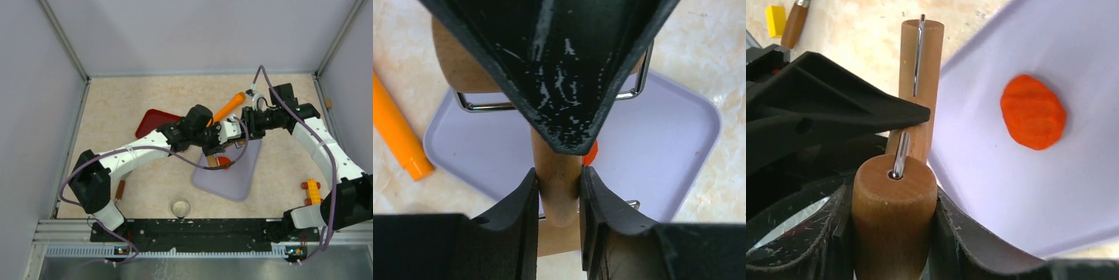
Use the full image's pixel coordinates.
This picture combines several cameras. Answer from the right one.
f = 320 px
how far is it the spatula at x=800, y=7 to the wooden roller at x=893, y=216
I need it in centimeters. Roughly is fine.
Approx. 49 centimeters
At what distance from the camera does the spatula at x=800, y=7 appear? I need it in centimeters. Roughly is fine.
Approx. 50 centimeters
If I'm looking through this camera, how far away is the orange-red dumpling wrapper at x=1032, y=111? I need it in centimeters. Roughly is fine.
Approx. 29 centimeters
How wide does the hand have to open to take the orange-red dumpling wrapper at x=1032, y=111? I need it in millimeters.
Approx. 67 millimeters
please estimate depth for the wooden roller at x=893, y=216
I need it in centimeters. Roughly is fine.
Approx. 10 centimeters
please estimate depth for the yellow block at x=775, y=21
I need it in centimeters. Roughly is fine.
Approx. 55 centimeters
